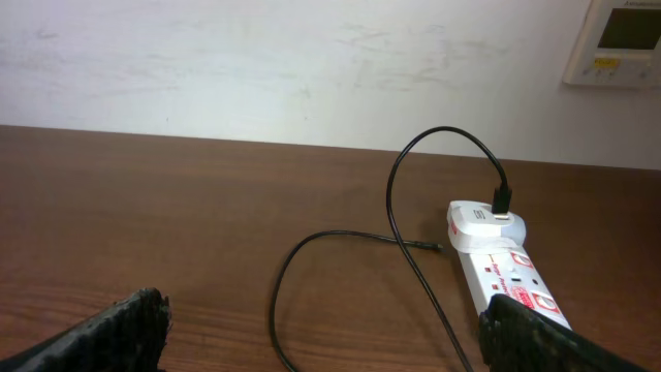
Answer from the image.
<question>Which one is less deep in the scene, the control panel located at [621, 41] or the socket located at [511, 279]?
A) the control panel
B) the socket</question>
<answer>B</answer>
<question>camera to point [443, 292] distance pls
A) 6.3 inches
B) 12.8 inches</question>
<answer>B</answer>
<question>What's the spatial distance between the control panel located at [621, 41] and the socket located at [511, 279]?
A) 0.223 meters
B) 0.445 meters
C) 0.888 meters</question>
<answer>B</answer>
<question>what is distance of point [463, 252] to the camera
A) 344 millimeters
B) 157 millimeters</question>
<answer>A</answer>
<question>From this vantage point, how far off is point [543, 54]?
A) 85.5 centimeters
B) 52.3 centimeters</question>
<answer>B</answer>
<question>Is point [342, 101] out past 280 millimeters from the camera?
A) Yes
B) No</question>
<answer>A</answer>
